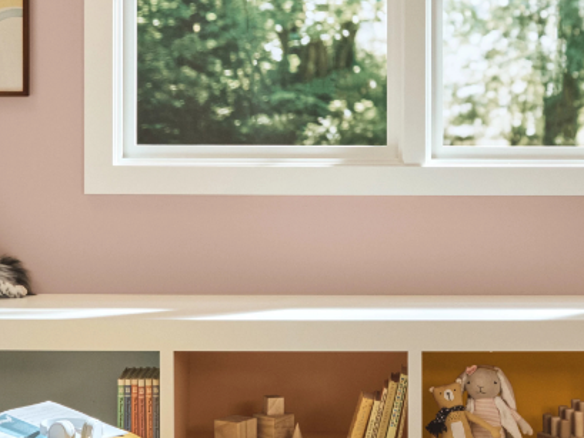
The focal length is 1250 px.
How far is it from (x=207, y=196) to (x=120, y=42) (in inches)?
23.2

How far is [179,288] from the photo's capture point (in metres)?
4.11

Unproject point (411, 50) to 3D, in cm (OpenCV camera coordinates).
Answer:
(39, -55, 408)

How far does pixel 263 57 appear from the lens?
4.17 m

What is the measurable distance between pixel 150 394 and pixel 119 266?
58 centimetres

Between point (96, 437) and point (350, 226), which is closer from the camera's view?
point (96, 437)

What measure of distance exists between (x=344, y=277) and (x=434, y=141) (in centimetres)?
55

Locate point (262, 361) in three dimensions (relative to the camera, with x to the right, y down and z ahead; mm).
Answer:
(-98, 460, 4092)

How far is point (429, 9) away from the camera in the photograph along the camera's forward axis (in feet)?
13.5

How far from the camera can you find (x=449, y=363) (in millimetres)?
4079

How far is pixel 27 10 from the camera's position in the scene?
402cm

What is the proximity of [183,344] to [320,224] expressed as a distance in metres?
0.71

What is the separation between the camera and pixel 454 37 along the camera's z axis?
4154 millimetres

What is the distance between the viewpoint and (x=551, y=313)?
12.3 ft

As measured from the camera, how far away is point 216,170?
13.3 ft

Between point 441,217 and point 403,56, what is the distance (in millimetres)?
545

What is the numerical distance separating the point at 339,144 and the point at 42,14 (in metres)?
1.07

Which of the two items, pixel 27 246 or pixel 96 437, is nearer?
pixel 96 437

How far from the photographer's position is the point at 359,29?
414 cm

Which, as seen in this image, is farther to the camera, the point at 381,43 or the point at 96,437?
the point at 381,43

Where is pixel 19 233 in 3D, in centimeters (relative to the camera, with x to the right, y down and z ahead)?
(-89, 5, 409)
